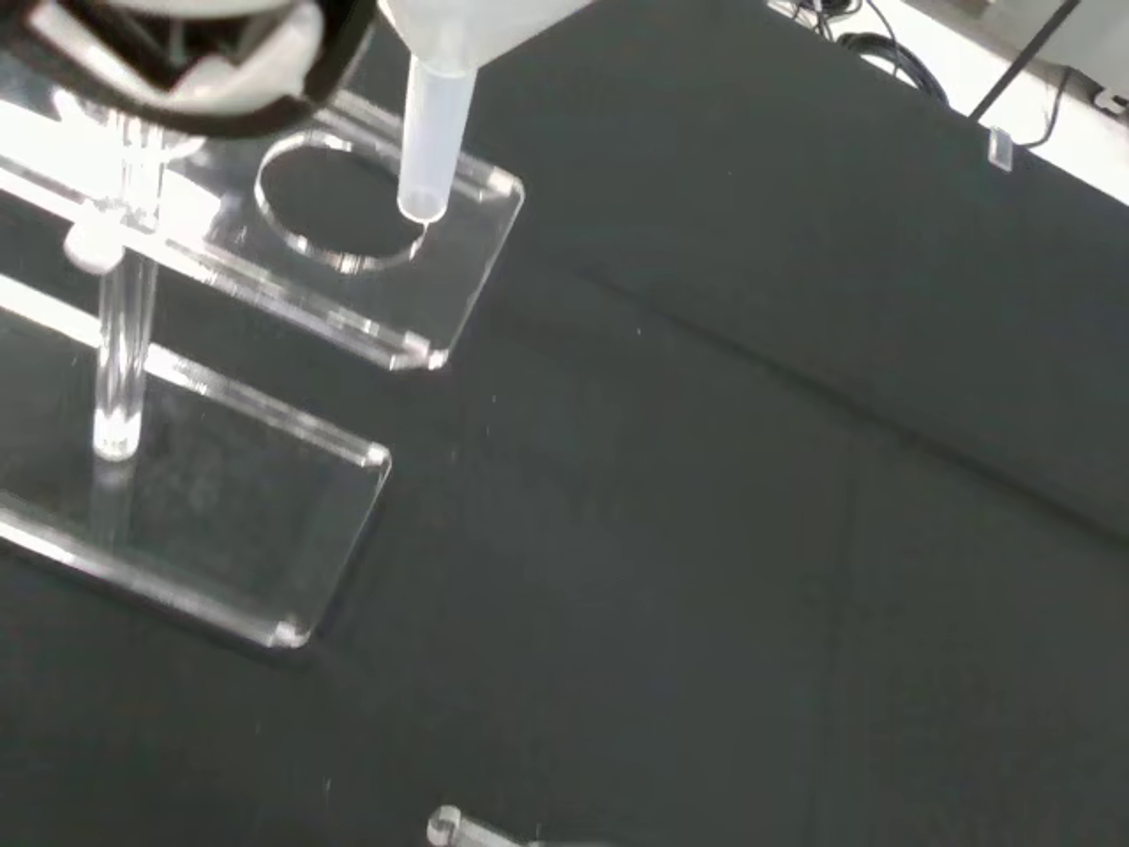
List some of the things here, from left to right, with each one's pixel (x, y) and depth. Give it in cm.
1. clear glass tube: [127, 293], 34.0 cm
2. clear acrylic stand: [138, 466], 42.7 cm
3. clear glass tube: [143, 161], 27.5 cm
4. black cable: [881, 46], 222.2 cm

